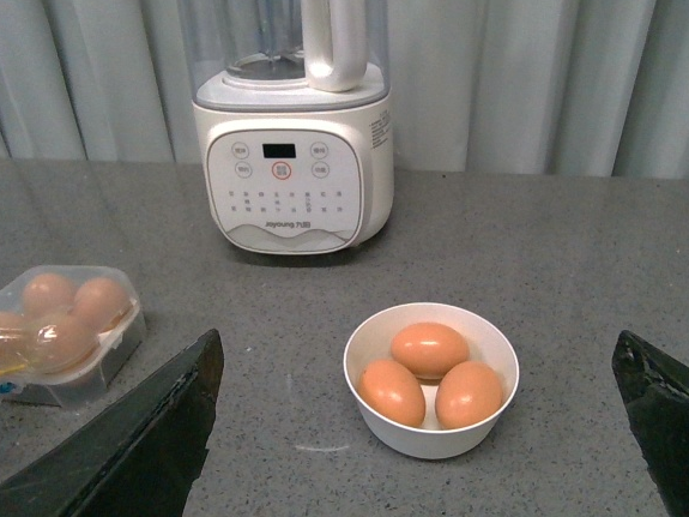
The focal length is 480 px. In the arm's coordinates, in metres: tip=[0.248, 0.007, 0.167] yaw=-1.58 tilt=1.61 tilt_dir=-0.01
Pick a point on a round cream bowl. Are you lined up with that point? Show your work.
Round cream bowl: at (429, 442)
Spot straight below the gripper: below the picture
Gap right in the picture: about 0.025 m
Gap up in the picture: about 0.120 m
Picture right, in the arm's axes = (cos(yaw), sin(yaw)) = (cos(-1.58), sin(-1.58)) = (-0.009, -1.000)
Picture up, in the arm's axes = (-sin(yaw), cos(yaw)) = (1.000, -0.009)
Move = gap right * picture right + gap up * picture up = 0.025 * (-0.009, -1.000) + 0.120 * (1.000, -0.009) = (0.120, -0.026) m
New position = tip + move = (0.248, 0.007) + (0.120, -0.026) = (0.368, -0.019) m
Distance to move = sqrt(0.120^2 + (-0.026)^2) = 0.123 m
Lined up (within 0.02 m)? 0.123 >= 0.02, so no
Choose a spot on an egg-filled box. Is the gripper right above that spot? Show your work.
Egg-filled box: at (66, 324)
Spot straight below the gripper: below the picture
Gap right in the picture: about -0.232 m
Gap up in the picture: about 0.196 m
Picture right, in the arm's axes = (cos(yaw), sin(yaw)) = (cos(-1.58), sin(-1.58)) = (-0.009, -1.000)
Picture up, in the arm's axes = (-sin(yaw), cos(yaw)) = (1.000, -0.009)
Move = gap right * picture right + gap up * picture up = -0.232 * (-0.009, -1.000) + 0.196 * (1.000, -0.009) = (0.198, 0.230) m
New position = tip + move = (0.248, 0.007) + (0.198, 0.230) = (0.446, 0.237) m
Distance to move = sqrt(0.198^2 + 0.230^2) = 0.303 m
Lined up (within 0.02 m)? 0.303 >= 0.02, so no
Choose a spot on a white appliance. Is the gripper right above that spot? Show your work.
White appliance: at (322, 154)
Spot straight below the gripper: below the picture
Gap right in the picture: about -0.051 m
Gap up in the picture: about 0.339 m
Picture right, in the arm's axes = (cos(yaw), sin(yaw)) = (cos(-1.58), sin(-1.58)) = (-0.009, -1.000)
Picture up, in the arm's axes = (-sin(yaw), cos(yaw)) = (1.000, -0.009)
Move = gap right * picture right + gap up * picture up = -0.051 * (-0.009, -1.000) + 0.339 * (1.000, -0.009) = (0.339, 0.048) m
New position = tip + move = (0.248, 0.007) + (0.339, 0.048) = (0.587, 0.055) m
Distance to move = sqrt(0.339^2 + 0.048^2) = 0.342 m
Lined up (within 0.02 m)? 0.342 >= 0.02, so no
